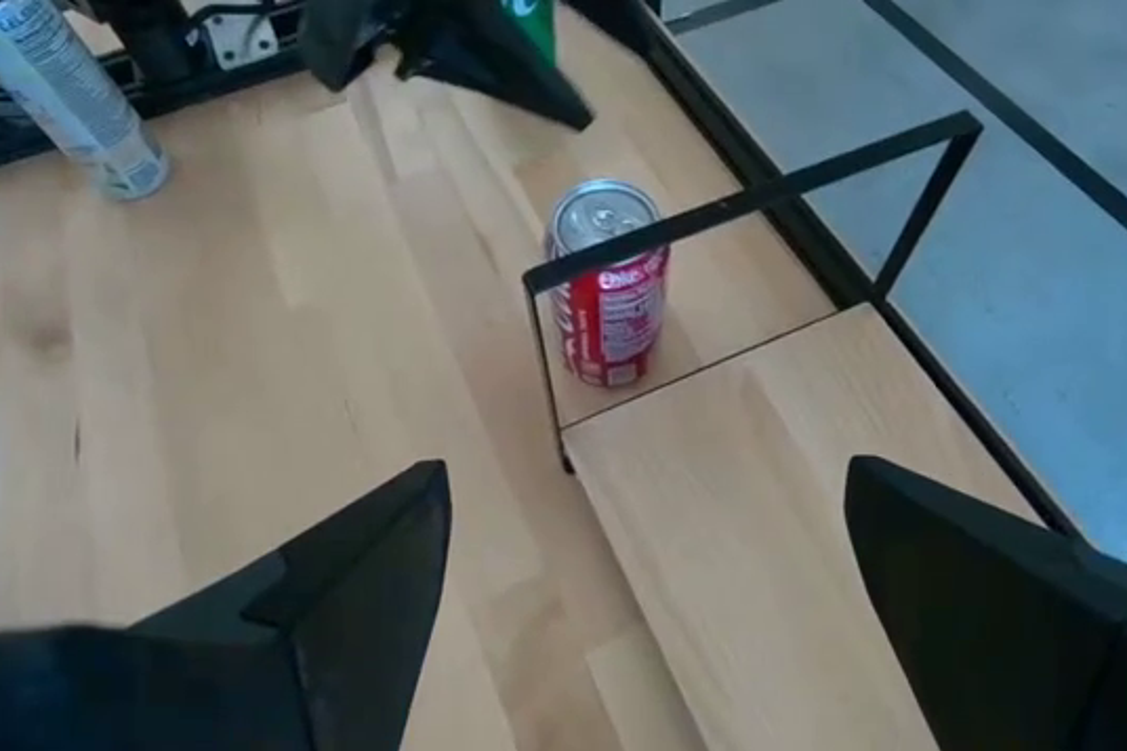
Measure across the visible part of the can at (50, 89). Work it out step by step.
Real size ≈ 5.6 cm
Edges: (27, 111), (91, 53)
Apparent size = √((91 − 27)² + (111 − 53)²) = 86 px
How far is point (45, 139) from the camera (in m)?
0.551
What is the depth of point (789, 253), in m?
0.471
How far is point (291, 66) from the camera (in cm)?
58.7
